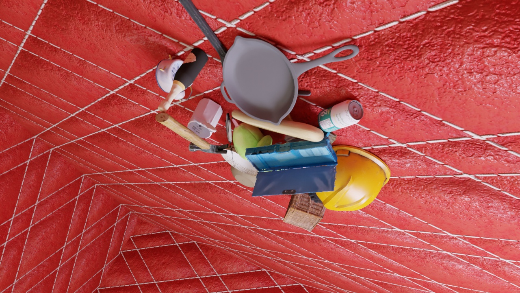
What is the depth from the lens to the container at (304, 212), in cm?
129.5
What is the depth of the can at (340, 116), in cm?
84.1
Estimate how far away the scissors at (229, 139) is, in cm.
110.7
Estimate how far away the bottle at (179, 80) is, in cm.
88.5
